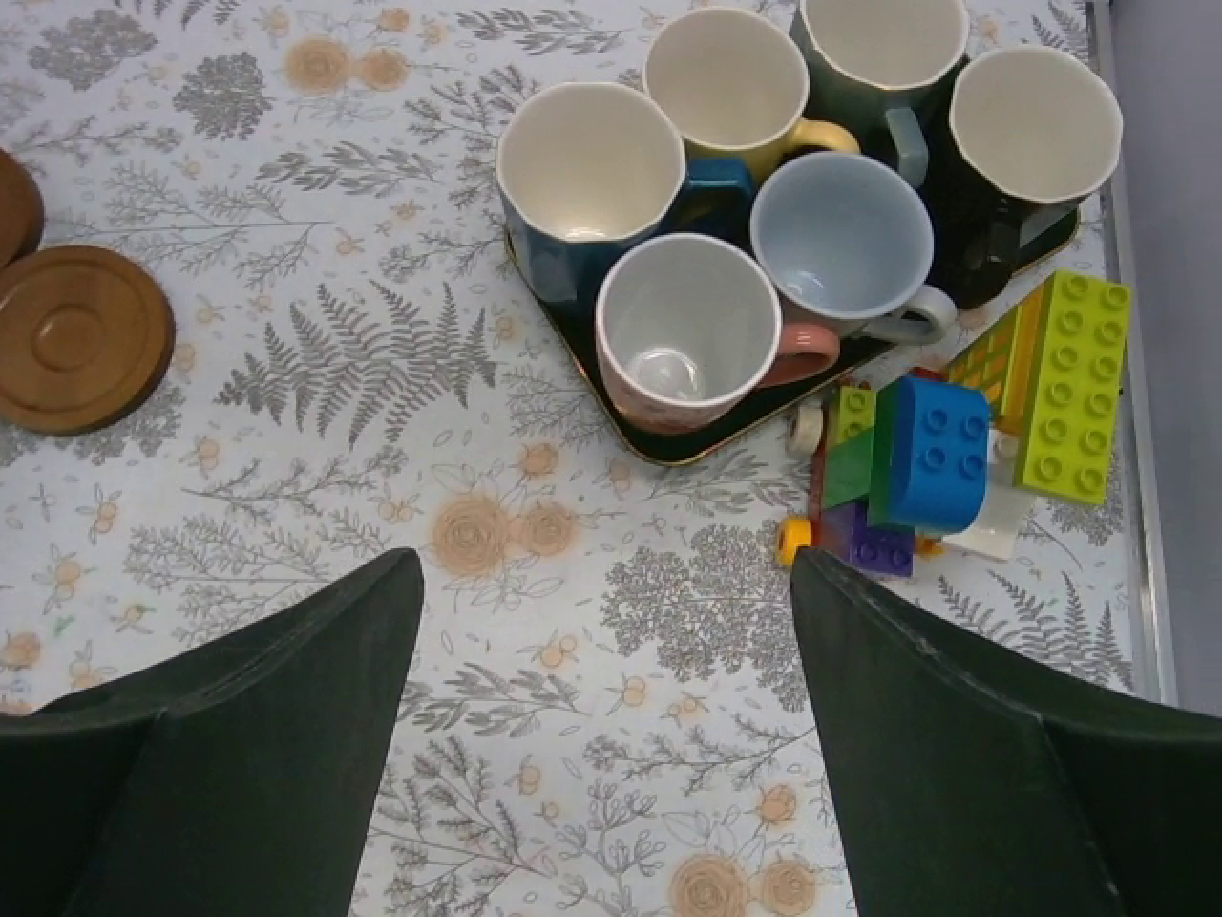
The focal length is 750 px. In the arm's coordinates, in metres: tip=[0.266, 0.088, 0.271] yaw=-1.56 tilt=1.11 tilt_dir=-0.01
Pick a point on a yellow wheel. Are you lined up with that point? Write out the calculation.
Yellow wheel: pixel (791, 526)
Going straight down, the gripper lands at: (594, 619)
Gap right in the image ≈ 0.102 m
Gap up in the image ≈ 0.047 m
Image right, in the arm's axes = (cos(yaw), sin(yaw)) = (cos(-1.56), sin(-1.56)) = (0.011, -1.000)
Image up, in the arm's axes = (-sin(yaw), cos(yaw)) = (1.000, 0.011)
Move = gap right × image right + gap up × image up = 0.102 × (0.011, -1.000) + 0.047 × (1.000, 0.011) = (0.048, -0.101) m
Target = tip + move = (0.266, 0.088) + (0.048, -0.101) = (0.314, -0.013) m
Length of the move = √(0.048² + (-0.101)²) = 0.112 m
Lined up (within 0.02 m)? 0.112 ≥ 0.02, so no
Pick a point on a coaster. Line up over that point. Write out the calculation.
Coaster: pixel (86, 319)
Going straight down, the gripper lands at: (594, 619)
Gap right in the image ≈ -0.287 m
Gap up in the image ≈ 0.162 m
Image right, in the arm's axes = (cos(yaw), sin(yaw)) = (cos(-1.56), sin(-1.56)) = (0.011, -1.000)
Image up, in the arm's axes = (-sin(yaw), cos(yaw)) = (1.000, 0.011)
Move = gap right × image right + gap up × image up = -0.287 × (0.011, -1.000) + 0.162 × (1.000, 0.011) = (0.159, 0.289) m
Target = tip + move = (0.266, 0.088) + (0.159, 0.289) = (0.425, 0.377) m
Length of the move = √(0.159² + 0.289²) = 0.330 m
Lined up already (within 0.02 m)? 0.330 ≥ 0.02, so no
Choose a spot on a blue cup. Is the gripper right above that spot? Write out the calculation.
Blue cup: pixel (596, 176)
Going straight down, the gripper lands at: (594, 619)
Gap right in the image ≈ -0.002 m
Gap up in the image ≈ 0.187 m
Image right, in the arm's axes = (cos(yaw), sin(yaw)) = (cos(-1.56), sin(-1.56)) = (0.011, -1.000)
Image up, in the arm's axes = (-sin(yaw), cos(yaw)) = (1.000, 0.011)
Move = gap right × image right + gap up × image up = -0.002 × (0.011, -1.000) + 0.187 × (1.000, 0.011) = (0.187, 0.004) m
Target = tip + move = (0.266, 0.088) + (0.187, 0.004) = (0.453, 0.092) m
Length of the move = √(0.187² + 0.004²) = 0.187 m
Lined up (within 0.02 m)? 0.187 ≥ 0.02, so no
